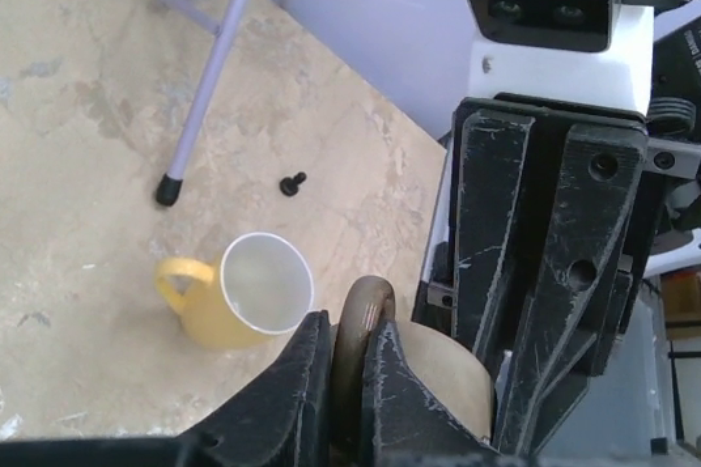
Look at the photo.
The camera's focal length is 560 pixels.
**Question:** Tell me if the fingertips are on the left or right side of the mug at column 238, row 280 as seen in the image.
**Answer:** Right

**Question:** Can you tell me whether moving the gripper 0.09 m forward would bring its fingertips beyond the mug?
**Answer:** No

